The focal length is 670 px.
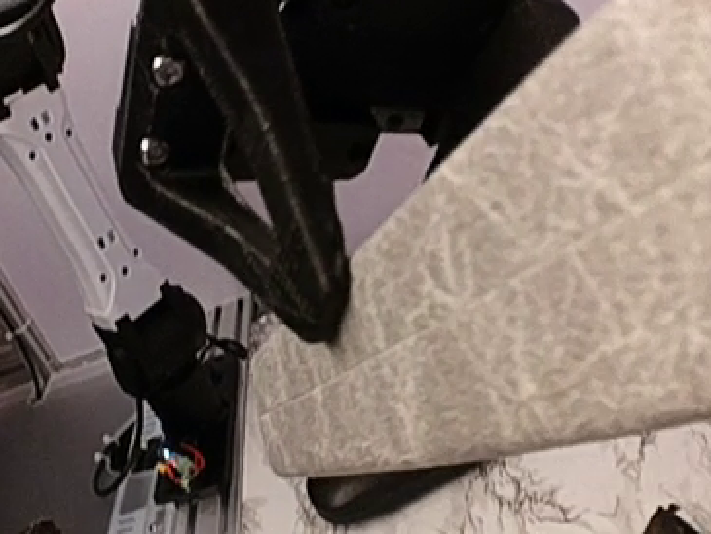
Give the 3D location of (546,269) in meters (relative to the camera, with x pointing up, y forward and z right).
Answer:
(0.000, 0.067, 0.019)

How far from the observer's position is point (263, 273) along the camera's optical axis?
12.0cm

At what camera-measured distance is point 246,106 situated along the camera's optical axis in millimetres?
116

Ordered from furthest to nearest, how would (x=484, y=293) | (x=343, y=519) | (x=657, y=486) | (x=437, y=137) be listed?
(x=343, y=519) > (x=657, y=486) > (x=437, y=137) > (x=484, y=293)

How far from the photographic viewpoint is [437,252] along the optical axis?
8.4cm

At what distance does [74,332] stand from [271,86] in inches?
30.40

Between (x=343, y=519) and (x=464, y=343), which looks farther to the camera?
(x=343, y=519)

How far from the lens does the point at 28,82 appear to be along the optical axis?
0.438 metres

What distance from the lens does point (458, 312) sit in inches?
3.22

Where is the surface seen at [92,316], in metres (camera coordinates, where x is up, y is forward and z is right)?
(-0.042, 0.518, -0.213)

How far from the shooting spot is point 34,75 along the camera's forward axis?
440mm

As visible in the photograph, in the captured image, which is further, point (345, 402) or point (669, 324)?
point (345, 402)

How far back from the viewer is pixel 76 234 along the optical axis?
482mm

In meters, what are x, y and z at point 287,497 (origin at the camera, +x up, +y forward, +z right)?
(-0.179, 0.499, -0.052)

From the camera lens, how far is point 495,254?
0.074 meters

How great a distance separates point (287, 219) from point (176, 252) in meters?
0.689

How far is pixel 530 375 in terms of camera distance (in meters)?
0.071

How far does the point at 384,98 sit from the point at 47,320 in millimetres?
741

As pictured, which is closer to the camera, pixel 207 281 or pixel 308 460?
pixel 308 460

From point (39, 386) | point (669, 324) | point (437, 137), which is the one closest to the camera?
point (669, 324)

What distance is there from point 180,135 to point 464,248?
90 mm

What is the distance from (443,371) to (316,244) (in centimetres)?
3.2

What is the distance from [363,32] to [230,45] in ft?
0.156
